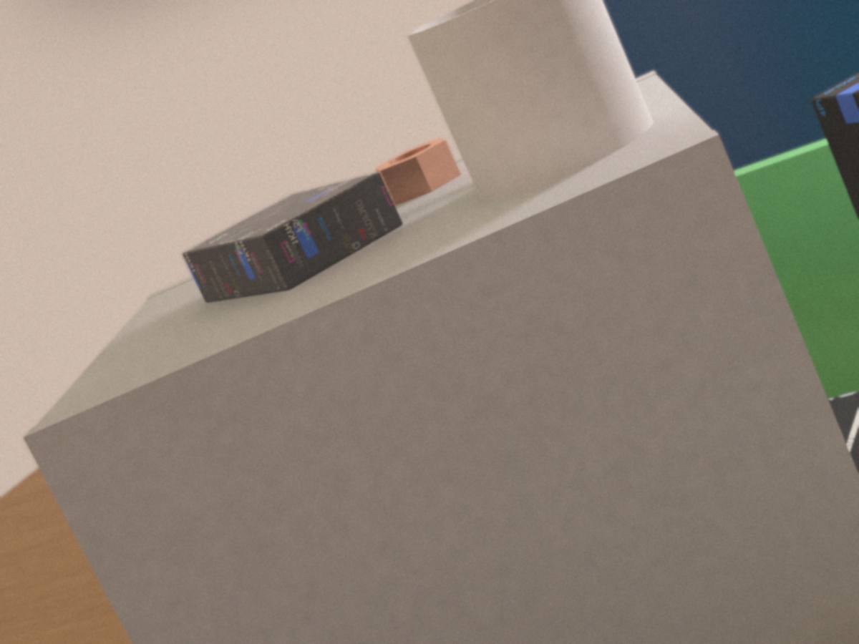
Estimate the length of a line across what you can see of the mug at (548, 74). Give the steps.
Physical span ≈ 8.6 cm
Endpoints: (445, 121), (619, 43)
Span in pixels = √((619 − 445)² + (121 − 43)²) = 191 px
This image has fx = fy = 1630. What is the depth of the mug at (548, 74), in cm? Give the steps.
Distance from the camera = focal length × physical span / span in pixels = 1630 × 8.6 / 191 = 73.4 cm
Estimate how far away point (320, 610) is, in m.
0.710
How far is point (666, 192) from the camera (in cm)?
66.0
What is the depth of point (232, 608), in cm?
71.1
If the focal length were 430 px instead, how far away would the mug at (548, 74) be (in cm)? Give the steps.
Distance from the camera = focal length × physical span / span in pixels = 430 × 8.6 / 191 = 19.4 cm
